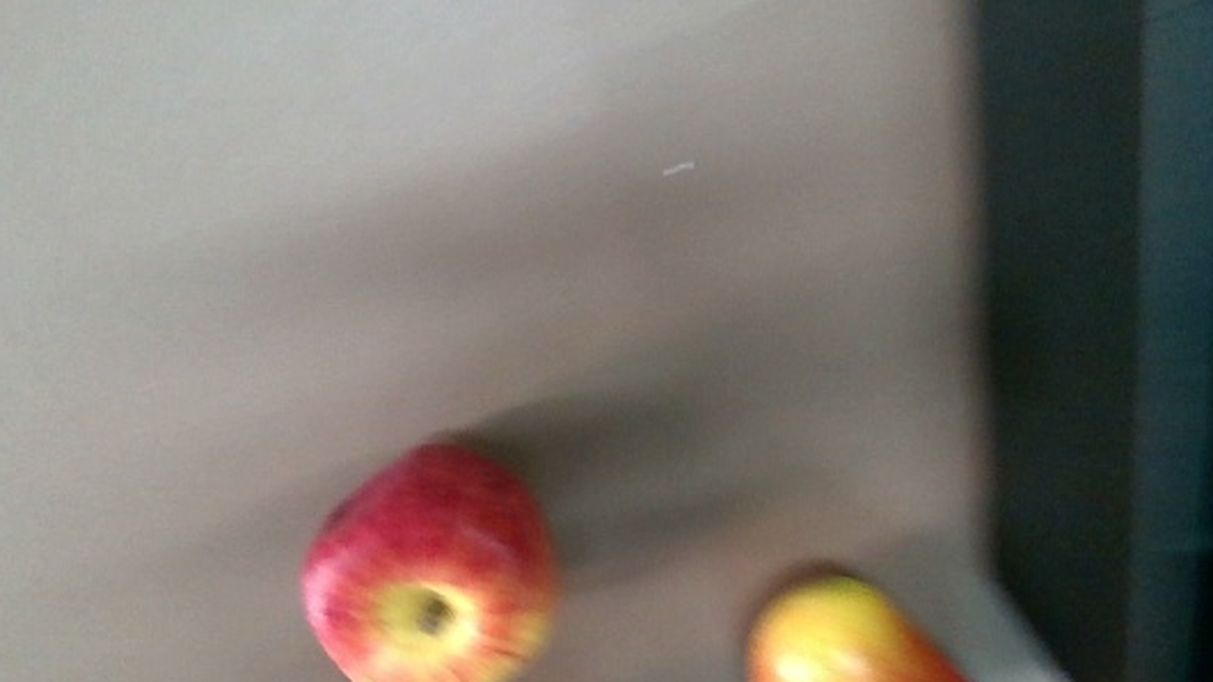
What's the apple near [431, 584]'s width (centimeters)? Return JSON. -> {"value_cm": 7.3}
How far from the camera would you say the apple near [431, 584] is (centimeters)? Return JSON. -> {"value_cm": 23.6}
